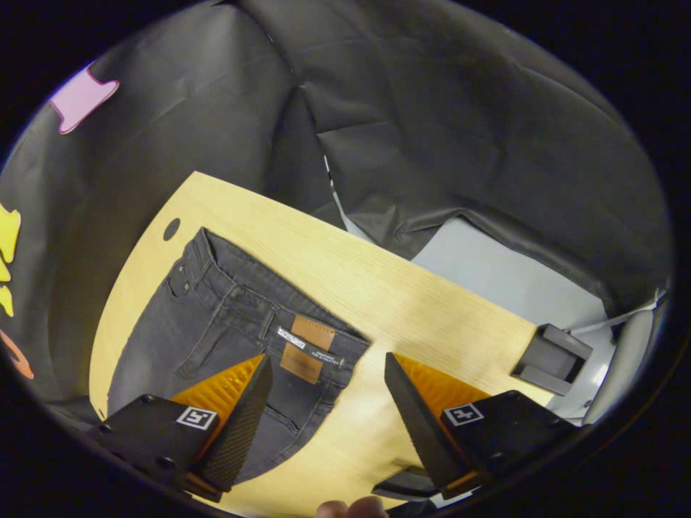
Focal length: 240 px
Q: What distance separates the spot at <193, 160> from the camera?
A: Somewhere near 437mm.
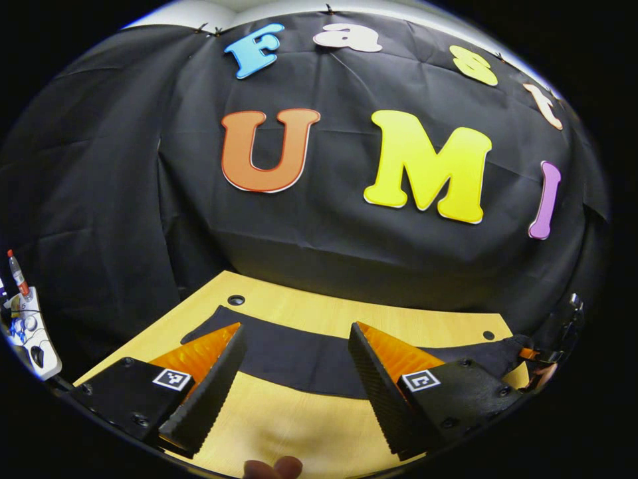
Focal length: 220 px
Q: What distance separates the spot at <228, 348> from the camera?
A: Somewhere near 102mm.
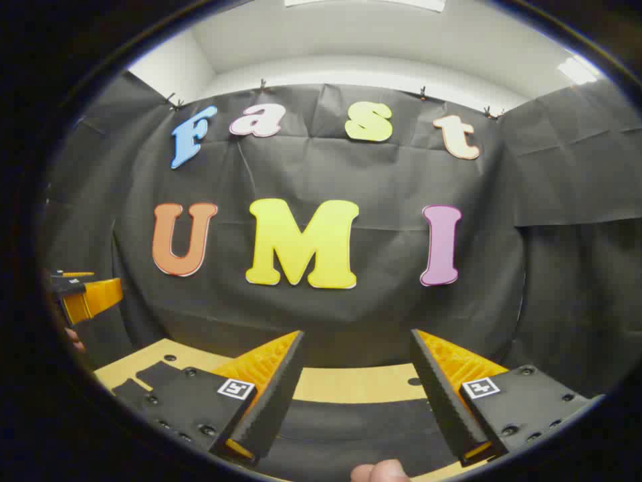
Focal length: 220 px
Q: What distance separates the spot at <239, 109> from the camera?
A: Somewhere near 825mm.
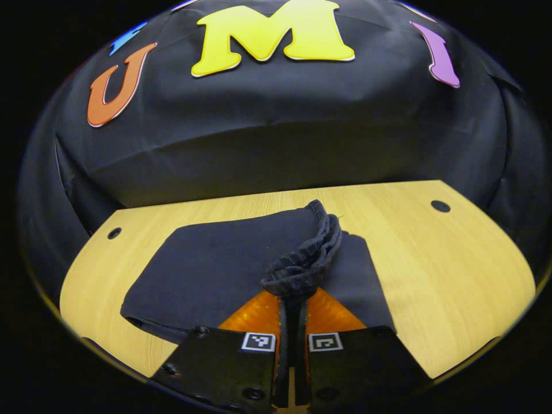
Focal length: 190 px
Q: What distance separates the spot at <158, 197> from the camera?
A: Somewhere near 454mm.
